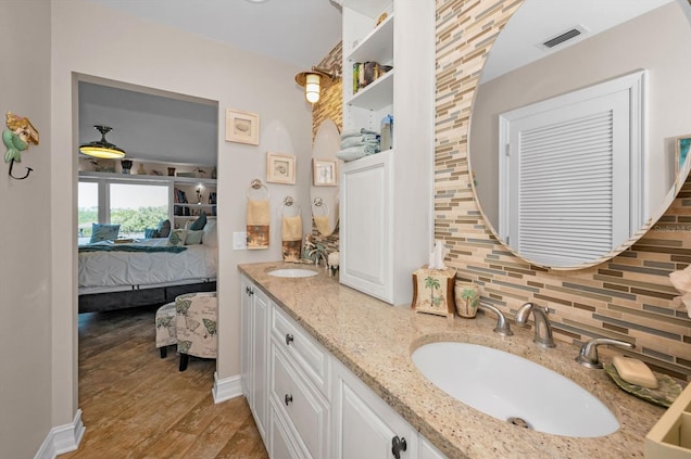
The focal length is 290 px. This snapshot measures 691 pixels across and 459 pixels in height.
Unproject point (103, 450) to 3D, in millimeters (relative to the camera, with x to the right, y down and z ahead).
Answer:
(-1340, 1228, 1635)

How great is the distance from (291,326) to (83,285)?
3.54 m

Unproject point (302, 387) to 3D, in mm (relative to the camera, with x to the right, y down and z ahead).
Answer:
(-158, 584, 1085)

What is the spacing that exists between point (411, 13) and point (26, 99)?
69.9 inches

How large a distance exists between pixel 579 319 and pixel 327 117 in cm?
200

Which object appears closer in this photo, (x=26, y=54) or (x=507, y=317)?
(x=507, y=317)

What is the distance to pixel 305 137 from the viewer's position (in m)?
2.48

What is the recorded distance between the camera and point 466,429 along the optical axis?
1.68 ft

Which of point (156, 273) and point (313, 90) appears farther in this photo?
point (156, 273)

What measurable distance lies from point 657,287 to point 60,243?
2.54 meters

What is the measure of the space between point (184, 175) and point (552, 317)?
25.1 ft

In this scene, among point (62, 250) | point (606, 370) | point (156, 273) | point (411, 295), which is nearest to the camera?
point (606, 370)

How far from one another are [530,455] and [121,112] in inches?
205

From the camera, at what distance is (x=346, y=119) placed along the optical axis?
158 cm

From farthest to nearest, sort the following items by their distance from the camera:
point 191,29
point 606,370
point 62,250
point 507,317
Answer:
point 191,29 → point 62,250 → point 507,317 → point 606,370

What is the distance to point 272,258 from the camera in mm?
2368

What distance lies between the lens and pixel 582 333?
0.83m

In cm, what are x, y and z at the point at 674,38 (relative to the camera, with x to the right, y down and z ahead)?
(72, -42, 65)

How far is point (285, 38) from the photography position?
209cm

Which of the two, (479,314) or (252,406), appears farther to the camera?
(252,406)

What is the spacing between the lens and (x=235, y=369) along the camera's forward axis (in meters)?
2.17

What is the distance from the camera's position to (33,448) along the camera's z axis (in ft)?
4.68

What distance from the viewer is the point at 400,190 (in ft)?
3.96
